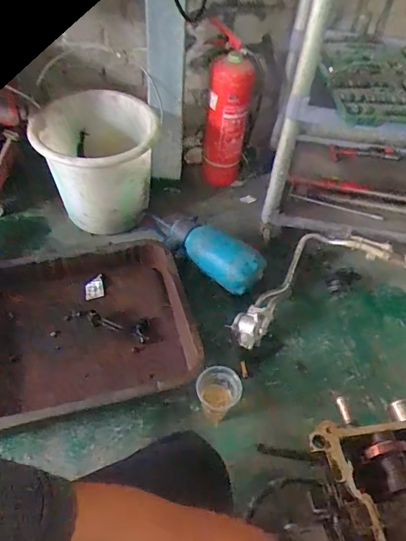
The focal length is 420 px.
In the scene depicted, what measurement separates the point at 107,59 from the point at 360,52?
642 millimetres

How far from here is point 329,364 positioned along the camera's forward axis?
40.39 inches

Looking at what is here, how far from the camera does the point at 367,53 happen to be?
1.08 metres

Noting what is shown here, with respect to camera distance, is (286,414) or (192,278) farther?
(192,278)

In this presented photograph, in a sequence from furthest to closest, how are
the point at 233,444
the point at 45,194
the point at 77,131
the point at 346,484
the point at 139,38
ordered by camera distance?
the point at 45,194
the point at 77,131
the point at 139,38
the point at 233,444
the point at 346,484

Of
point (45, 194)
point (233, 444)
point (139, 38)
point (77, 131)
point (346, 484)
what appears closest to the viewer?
point (346, 484)

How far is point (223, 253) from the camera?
1069 mm

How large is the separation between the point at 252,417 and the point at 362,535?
22.81 inches

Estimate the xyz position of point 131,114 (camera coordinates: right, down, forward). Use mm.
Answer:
(-185, -399, 1072)

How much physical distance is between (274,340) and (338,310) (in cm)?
20.9

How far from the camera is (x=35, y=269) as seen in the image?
100.7 centimetres

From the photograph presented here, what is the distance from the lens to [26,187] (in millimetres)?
1331

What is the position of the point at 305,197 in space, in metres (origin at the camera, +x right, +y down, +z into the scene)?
(0.287, -0.204, 1.174)

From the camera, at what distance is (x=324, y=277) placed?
45.24 inches

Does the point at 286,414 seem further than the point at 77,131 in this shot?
No

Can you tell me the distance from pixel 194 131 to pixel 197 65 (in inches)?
7.87

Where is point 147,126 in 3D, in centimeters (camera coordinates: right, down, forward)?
(-14.3, -37.3, 108.6)

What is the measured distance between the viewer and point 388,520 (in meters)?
0.35

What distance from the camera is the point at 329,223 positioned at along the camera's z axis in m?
1.17

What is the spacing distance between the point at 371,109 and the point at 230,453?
79.6 cm

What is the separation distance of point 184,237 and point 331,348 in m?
0.47

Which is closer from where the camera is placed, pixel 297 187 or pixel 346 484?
pixel 346 484

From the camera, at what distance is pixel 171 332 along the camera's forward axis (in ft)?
3.21
